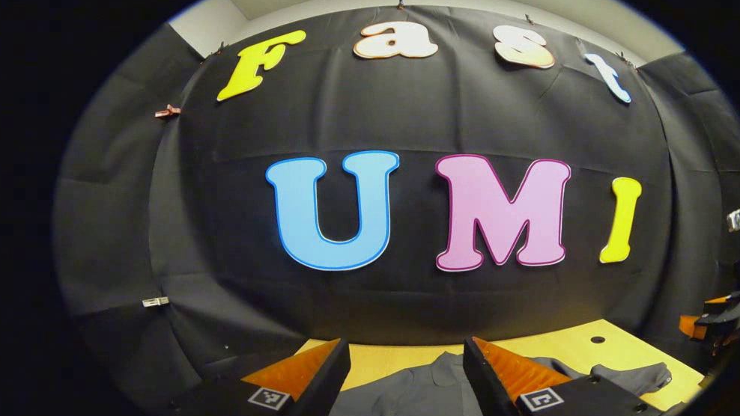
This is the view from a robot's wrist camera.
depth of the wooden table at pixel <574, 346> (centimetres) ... 39.7
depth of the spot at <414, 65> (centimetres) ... 53.7
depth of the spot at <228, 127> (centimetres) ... 60.8
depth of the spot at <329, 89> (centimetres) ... 56.6
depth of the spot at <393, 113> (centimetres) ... 54.0
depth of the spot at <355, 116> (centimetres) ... 55.4
